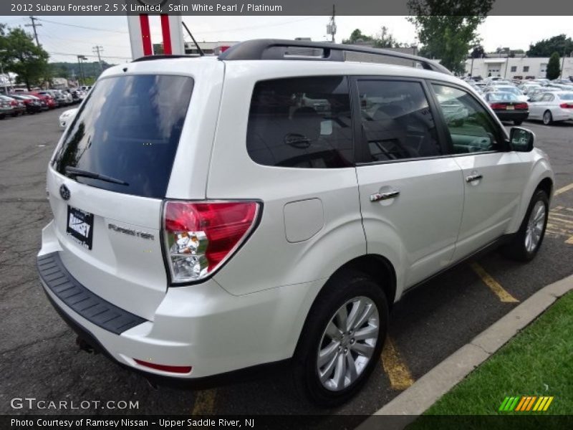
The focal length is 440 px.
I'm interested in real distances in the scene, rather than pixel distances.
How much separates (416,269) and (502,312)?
119 centimetres

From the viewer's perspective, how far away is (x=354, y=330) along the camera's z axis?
2492 mm

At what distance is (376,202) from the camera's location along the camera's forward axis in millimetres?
2434

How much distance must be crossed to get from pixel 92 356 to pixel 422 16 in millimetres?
55200

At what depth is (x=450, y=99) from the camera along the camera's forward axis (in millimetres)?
3289

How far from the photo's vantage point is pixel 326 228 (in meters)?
2.15

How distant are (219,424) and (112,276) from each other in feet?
3.45

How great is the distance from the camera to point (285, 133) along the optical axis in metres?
2.14

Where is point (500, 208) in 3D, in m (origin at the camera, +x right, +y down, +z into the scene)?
(1.79, -0.06, 3.67)

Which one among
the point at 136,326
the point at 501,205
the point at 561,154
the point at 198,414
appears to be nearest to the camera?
the point at 136,326

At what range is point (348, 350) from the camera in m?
2.49

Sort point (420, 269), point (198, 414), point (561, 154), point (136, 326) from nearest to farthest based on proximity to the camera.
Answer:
point (136, 326) → point (198, 414) → point (420, 269) → point (561, 154)

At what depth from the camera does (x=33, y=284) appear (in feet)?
13.3

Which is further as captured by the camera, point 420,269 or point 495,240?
point 495,240

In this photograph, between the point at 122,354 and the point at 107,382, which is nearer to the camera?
the point at 122,354

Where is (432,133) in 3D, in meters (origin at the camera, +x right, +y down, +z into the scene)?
(1.01, -0.56, 3.04)

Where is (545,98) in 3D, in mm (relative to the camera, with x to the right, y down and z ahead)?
(11491, -5165, 19453)

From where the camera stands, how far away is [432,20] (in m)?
49.8

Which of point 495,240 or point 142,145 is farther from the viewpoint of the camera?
point 495,240

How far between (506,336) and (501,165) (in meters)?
1.36

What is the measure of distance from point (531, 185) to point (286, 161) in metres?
2.97

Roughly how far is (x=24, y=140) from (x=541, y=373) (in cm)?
1733

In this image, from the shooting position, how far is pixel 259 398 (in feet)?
8.59
